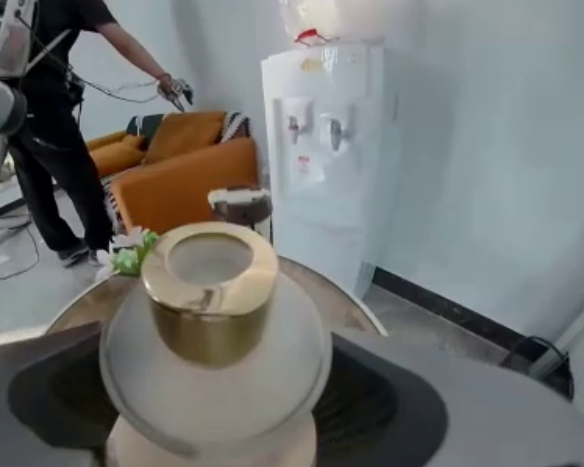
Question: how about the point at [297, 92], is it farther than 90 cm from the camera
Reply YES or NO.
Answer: NO

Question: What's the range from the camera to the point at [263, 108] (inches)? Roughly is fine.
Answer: 37 in

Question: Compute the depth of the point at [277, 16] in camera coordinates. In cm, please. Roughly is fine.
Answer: 68 cm

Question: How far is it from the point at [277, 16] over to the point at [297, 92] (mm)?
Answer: 503 mm

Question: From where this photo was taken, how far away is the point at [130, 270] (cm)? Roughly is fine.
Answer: 29 cm

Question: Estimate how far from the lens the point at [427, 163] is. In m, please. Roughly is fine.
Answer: 0.70 m

